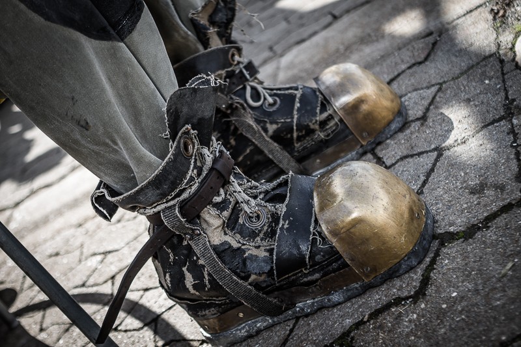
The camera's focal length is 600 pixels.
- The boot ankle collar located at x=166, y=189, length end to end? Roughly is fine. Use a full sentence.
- Taking its longest dimension, the boot ankle collar located at x=166, y=189 measures about 17 centimetres.
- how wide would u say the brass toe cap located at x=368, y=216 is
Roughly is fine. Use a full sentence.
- Edge to edge, the brass toe cap located at x=368, y=216 spans 13 centimetres.
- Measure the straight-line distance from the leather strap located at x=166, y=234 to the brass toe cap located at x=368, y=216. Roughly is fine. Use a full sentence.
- The leather strap located at x=166, y=234 and the brass toe cap located at x=368, y=216 sit about 24 centimetres from each other.
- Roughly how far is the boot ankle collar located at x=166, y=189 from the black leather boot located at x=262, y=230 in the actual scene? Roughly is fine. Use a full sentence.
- distance from the boot ankle collar located at x=166, y=189 to the black leather boot located at x=262, y=230 is roughly 13 centimetres
